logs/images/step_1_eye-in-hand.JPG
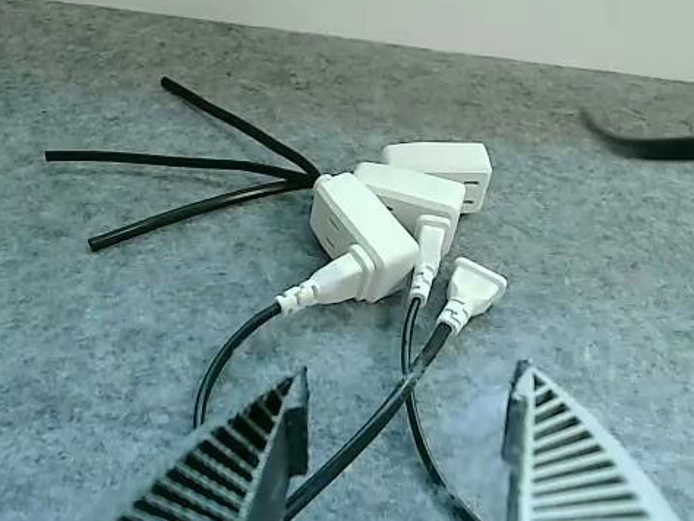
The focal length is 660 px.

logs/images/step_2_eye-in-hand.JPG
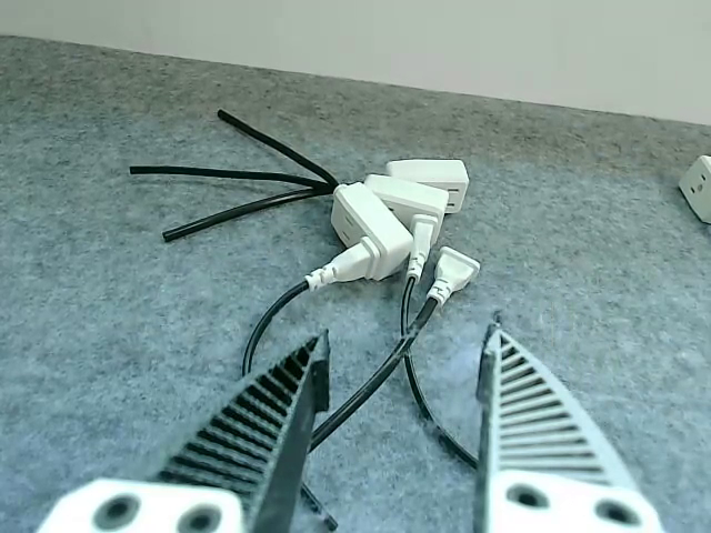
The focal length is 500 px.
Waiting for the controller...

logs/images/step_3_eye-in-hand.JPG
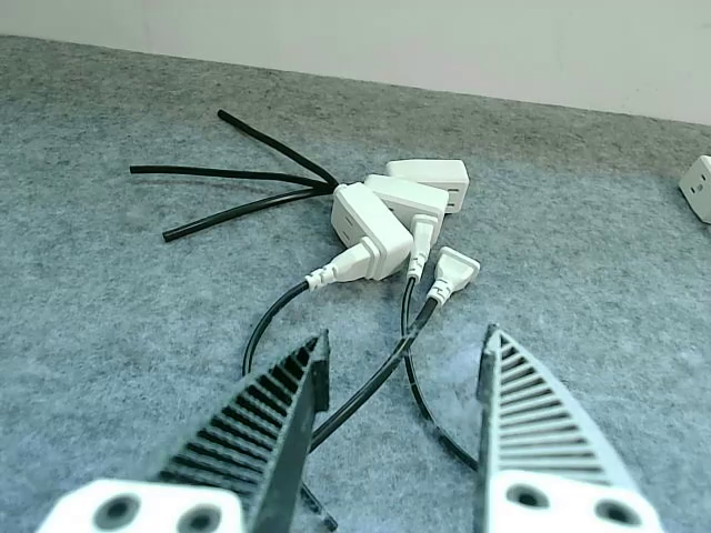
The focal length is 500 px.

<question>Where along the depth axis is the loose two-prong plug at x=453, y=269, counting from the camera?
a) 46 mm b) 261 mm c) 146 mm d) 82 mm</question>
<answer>b</answer>
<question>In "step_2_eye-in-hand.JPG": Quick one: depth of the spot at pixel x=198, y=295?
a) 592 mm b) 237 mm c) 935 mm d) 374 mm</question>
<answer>b</answer>
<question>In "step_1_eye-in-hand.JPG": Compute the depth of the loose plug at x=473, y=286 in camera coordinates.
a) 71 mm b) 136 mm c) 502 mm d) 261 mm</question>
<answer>d</answer>
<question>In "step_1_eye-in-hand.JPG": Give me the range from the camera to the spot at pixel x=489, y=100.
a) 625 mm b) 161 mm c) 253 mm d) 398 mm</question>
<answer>d</answer>
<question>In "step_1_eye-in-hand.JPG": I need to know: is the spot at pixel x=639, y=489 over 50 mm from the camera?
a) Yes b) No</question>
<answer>a</answer>
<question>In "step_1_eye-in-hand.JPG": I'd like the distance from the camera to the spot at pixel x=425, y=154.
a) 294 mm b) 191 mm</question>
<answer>a</answer>
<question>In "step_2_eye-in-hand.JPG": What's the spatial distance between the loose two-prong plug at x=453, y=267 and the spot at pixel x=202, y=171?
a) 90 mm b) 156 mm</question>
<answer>b</answer>
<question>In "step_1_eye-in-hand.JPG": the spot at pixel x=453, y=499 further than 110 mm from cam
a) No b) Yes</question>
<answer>b</answer>
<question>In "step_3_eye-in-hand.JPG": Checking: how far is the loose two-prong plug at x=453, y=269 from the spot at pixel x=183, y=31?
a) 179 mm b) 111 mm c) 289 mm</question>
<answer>c</answer>
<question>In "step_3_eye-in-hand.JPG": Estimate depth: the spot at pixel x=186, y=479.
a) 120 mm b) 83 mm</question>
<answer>b</answer>
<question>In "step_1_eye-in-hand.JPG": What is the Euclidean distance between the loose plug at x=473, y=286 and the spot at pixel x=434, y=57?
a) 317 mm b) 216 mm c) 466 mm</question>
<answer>b</answer>
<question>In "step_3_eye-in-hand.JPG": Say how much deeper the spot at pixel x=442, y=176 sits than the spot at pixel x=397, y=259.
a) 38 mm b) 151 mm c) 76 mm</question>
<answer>a</answer>
